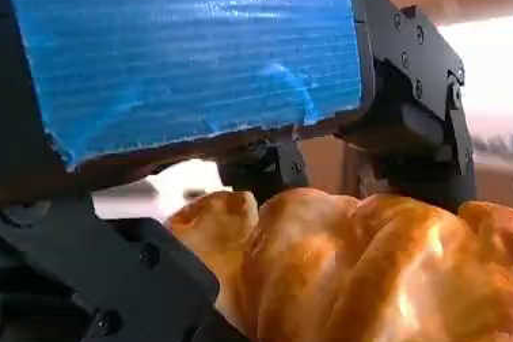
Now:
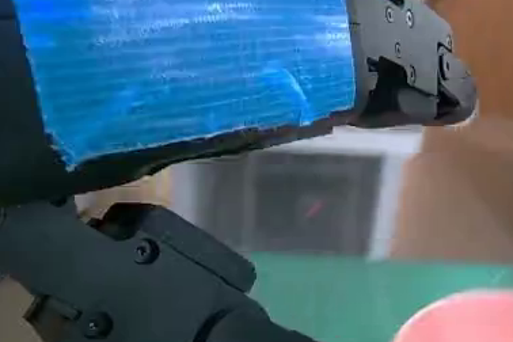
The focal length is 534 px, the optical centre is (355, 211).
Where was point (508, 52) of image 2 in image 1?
[316, 168]
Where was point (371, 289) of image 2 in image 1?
out of view
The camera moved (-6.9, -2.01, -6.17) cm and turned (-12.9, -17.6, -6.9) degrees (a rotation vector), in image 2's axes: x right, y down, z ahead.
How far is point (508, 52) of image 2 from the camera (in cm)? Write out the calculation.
Same point in image 1: (316, 168)
Lens distortion: small
Without the rotation = (316, 168) rotated by (12.9, 17.6, 6.9) degrees = (499, 45)
Parallax in x = 499 - 508 = -9 px, too small to triangulate
Depth by eye ≈ 306.8 cm
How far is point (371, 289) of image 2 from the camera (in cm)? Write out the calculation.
Same point in image 1: out of view, so can't triangulate
Depth by eye ≈ 52.3 cm
